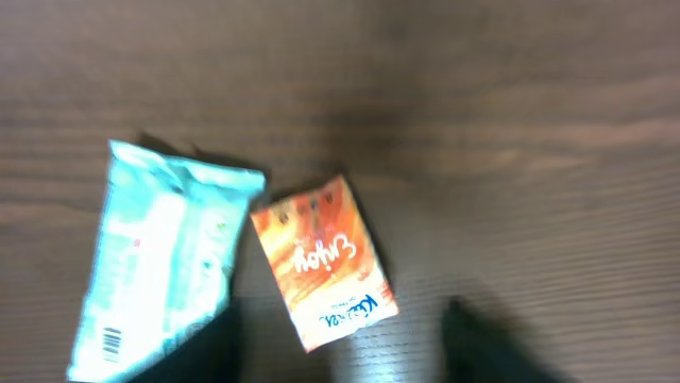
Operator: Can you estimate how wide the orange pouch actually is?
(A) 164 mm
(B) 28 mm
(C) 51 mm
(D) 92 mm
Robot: C
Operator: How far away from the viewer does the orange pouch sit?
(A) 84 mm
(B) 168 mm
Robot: B
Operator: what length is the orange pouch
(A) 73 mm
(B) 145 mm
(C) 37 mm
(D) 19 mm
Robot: A
